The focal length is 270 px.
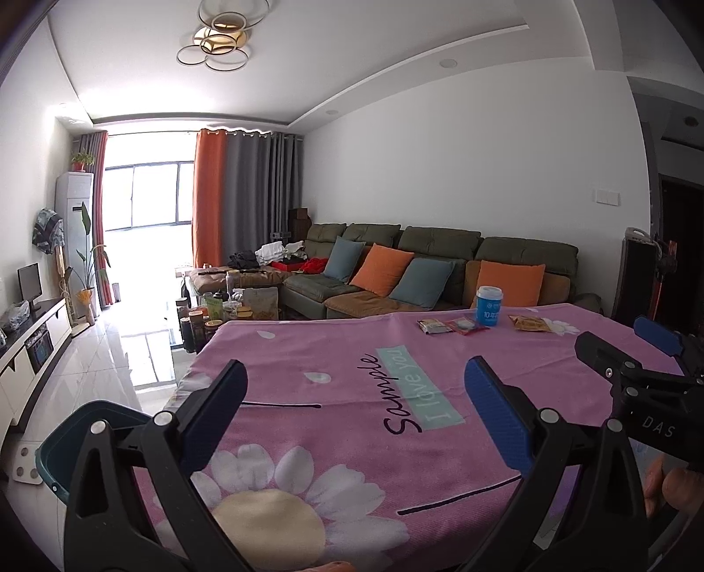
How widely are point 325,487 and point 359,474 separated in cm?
3.1

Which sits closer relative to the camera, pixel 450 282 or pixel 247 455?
pixel 247 455

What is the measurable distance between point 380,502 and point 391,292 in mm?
1837

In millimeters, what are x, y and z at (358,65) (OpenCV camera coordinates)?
(31, -2056, 1933)

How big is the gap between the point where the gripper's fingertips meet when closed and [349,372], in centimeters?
24.0

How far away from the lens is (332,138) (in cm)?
329.9

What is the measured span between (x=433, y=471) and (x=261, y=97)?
347.3 centimetres

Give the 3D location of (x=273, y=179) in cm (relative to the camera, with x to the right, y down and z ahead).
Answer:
(-122.3, -155.7, 370.7)

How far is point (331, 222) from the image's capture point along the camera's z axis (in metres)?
3.425

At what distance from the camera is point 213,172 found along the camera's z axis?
3.136 meters

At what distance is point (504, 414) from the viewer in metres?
0.073

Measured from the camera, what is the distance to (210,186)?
3.155m

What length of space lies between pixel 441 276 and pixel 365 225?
3.803ft

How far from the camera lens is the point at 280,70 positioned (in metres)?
1.922

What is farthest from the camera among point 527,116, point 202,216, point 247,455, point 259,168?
point 259,168

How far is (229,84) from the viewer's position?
2010 millimetres

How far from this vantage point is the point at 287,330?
48.3 centimetres

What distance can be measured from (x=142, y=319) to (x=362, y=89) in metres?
3.455

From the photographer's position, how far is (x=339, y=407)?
277 millimetres

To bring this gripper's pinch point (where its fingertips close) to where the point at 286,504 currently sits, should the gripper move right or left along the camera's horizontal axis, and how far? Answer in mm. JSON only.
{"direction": "left", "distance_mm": 50}

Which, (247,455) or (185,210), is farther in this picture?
(185,210)

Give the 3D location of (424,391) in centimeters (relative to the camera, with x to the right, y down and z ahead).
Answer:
(8.6, 13.3, 30.9)

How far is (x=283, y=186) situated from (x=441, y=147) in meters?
2.554

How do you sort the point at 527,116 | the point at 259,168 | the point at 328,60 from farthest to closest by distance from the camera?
the point at 259,168 → the point at 328,60 → the point at 527,116

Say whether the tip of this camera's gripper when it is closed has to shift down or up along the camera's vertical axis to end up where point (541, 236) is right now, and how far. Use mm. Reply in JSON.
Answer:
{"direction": "up", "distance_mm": 365}

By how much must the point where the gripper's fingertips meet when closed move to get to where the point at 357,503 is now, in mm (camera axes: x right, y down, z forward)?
(1, 130, 23)

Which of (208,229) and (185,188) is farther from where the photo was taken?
(185,188)
